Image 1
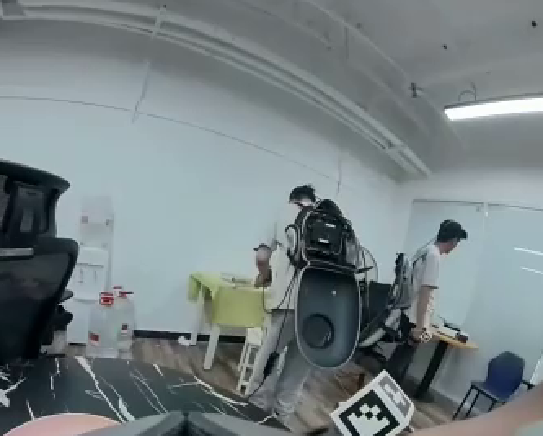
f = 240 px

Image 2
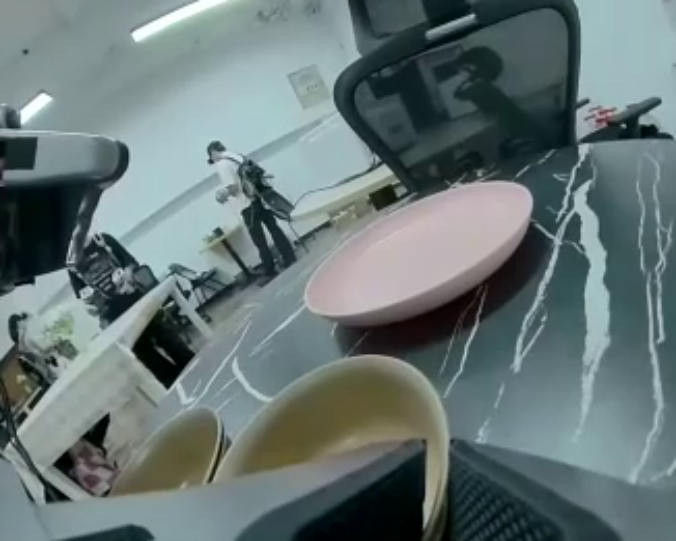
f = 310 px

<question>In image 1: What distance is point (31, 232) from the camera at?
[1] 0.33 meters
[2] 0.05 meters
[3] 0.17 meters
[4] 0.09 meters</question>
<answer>1</answer>
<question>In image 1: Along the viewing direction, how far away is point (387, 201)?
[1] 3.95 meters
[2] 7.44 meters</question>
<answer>1</answer>
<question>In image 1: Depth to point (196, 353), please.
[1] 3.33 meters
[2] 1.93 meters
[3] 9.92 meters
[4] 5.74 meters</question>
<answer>2</answer>
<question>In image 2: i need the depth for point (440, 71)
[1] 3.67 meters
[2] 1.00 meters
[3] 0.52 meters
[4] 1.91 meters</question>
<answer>3</answer>
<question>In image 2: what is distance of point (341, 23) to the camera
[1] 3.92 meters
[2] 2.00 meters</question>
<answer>1</answer>
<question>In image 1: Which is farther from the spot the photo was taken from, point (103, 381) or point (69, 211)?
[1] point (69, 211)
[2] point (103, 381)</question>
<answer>1</answer>
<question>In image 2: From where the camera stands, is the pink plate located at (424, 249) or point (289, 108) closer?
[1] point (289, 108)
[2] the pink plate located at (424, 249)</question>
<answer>2</answer>
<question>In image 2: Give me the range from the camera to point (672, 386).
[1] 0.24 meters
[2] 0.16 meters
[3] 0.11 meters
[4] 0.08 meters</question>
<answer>4</answer>
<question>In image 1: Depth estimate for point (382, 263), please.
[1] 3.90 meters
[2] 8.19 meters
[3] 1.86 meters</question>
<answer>1</answer>
